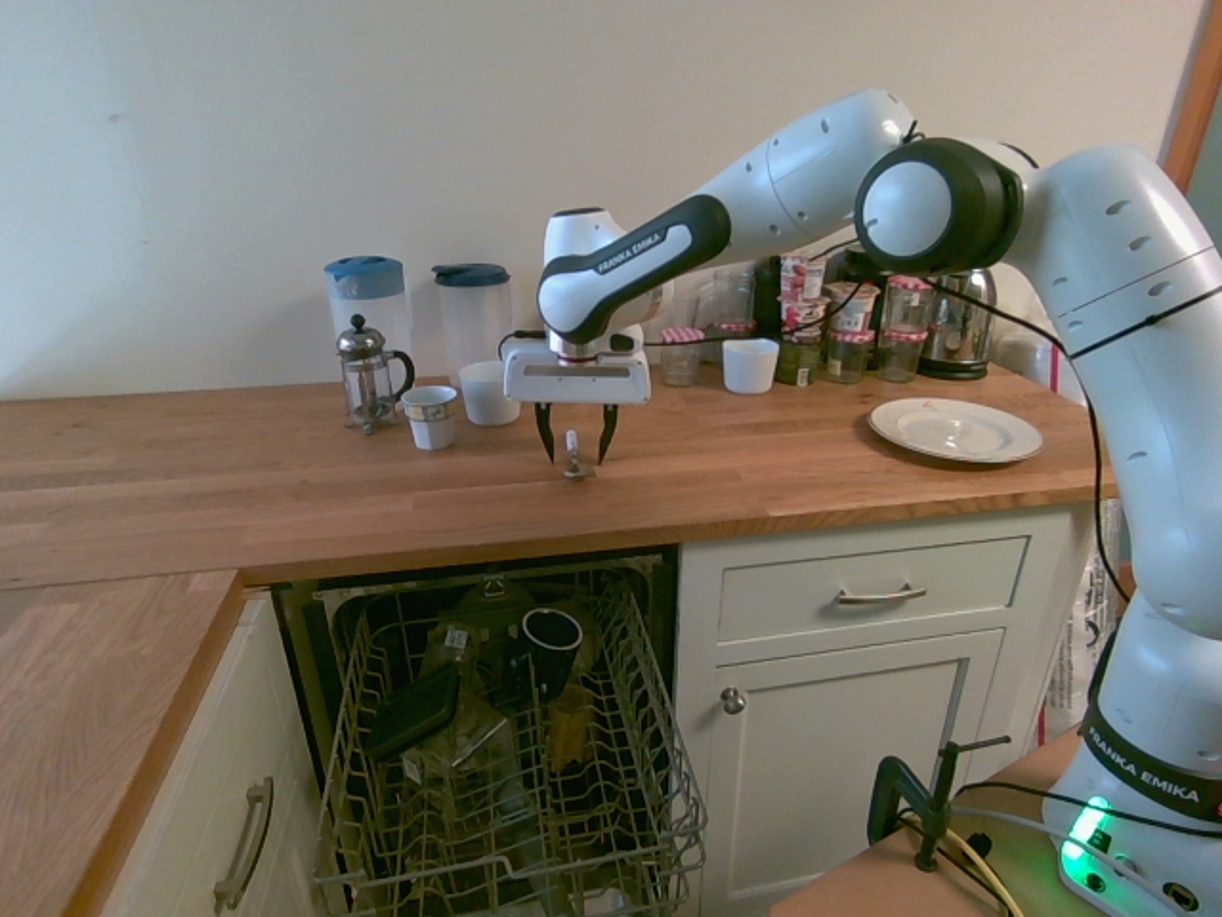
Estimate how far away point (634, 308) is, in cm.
87.9
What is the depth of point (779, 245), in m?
0.74
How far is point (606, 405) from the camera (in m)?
1.05
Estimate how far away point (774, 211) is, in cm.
71.5
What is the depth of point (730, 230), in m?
0.73
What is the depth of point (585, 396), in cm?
104.2
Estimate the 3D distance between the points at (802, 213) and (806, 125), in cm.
7.5
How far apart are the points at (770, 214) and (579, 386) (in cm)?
39.3
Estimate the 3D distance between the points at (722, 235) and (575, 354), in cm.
30.9
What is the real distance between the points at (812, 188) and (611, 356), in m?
0.38
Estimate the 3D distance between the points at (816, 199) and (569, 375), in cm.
43.5
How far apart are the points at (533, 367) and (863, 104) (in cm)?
52.6
